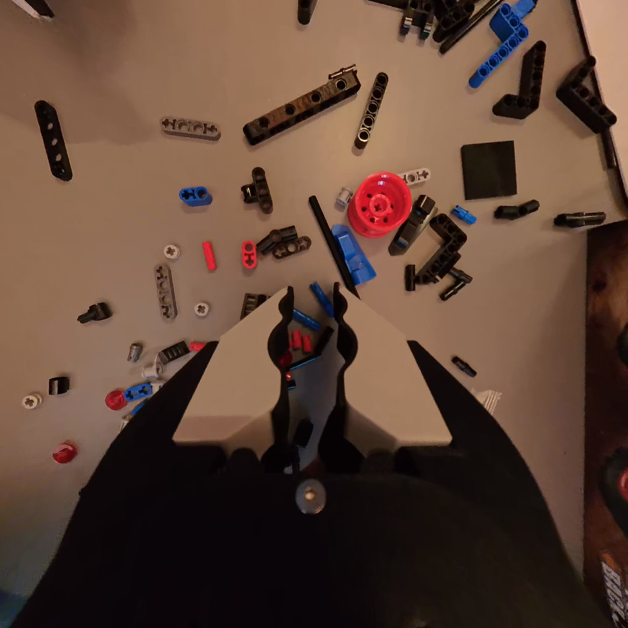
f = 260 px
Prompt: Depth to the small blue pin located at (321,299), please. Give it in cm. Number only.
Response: 16

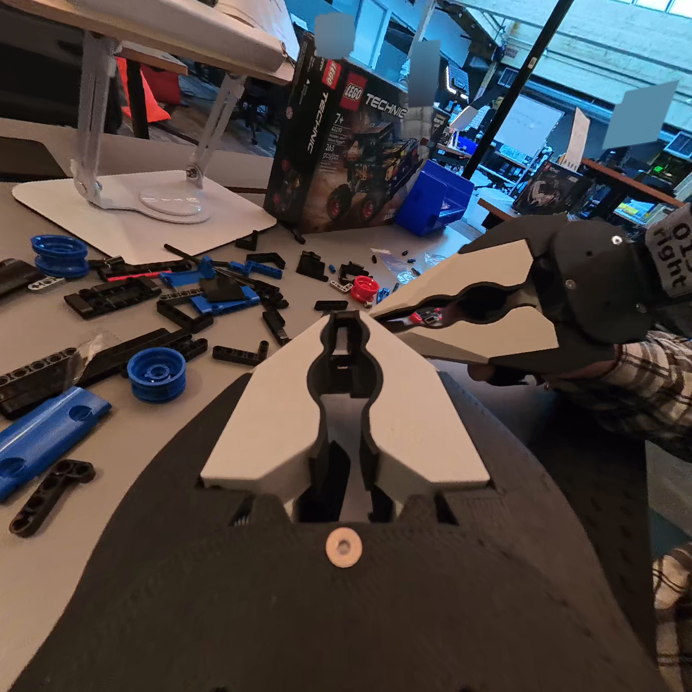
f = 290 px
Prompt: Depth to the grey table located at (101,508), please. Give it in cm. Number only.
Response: 14

